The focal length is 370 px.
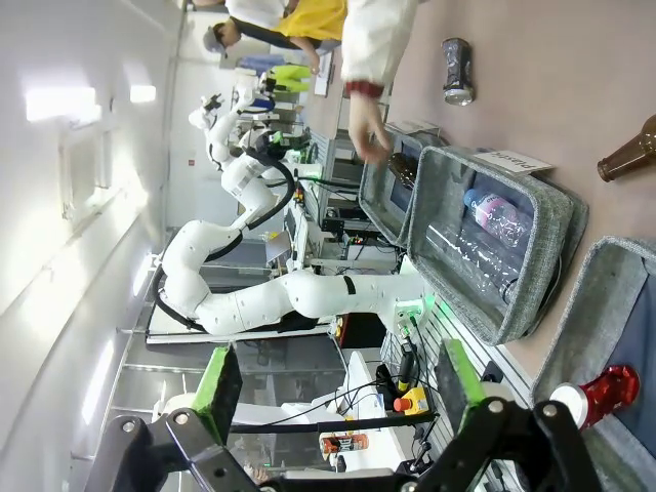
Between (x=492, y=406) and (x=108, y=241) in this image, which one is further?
(x=108, y=241)

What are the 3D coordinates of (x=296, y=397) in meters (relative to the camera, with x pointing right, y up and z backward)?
(-0.327, -1.470, -3.616)

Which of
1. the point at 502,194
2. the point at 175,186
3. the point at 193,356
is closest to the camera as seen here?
the point at 502,194

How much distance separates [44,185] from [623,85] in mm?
2807

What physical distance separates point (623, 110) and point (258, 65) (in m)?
5.18

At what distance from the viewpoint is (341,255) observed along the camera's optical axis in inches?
105.51

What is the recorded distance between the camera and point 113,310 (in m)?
3.20

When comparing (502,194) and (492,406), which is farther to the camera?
(502,194)

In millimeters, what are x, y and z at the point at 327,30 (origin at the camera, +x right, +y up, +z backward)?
(-7, 1381, -2025)

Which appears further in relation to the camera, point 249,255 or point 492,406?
point 249,255

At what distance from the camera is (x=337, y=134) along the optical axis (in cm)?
234.0

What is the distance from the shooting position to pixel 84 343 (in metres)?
2.51

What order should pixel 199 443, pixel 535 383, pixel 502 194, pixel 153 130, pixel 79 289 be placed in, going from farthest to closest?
pixel 153 130 → pixel 79 289 → pixel 502 194 → pixel 535 383 → pixel 199 443

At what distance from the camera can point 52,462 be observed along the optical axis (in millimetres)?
1681

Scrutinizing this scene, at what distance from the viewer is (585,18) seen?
346 mm

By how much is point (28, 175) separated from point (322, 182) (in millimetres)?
1900

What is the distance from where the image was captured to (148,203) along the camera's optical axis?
432.6cm

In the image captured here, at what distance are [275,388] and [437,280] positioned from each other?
3.41 meters

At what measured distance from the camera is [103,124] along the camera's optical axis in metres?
2.83

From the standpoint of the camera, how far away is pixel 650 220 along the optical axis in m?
0.30

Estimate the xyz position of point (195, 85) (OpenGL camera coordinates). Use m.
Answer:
(-1.920, 2.416, -4.761)

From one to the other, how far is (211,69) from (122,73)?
1.84 m

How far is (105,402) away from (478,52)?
346.7 cm
